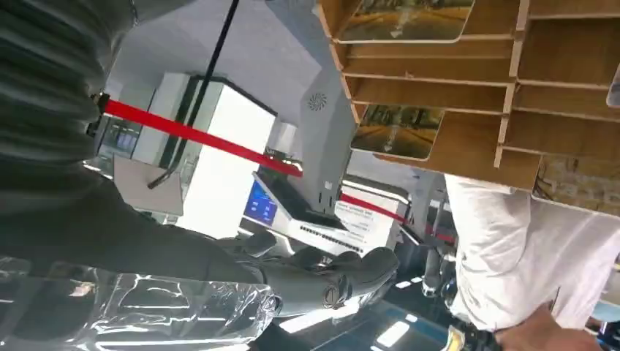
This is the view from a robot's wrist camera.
Checking: how far is point <453, 76> from point <335, 186>? (in m) Tell me briefly.
Answer:
roughly 1.285 m
Point to a card, then give the depth in m.
Answer:
<398, 131>, 0.181 m
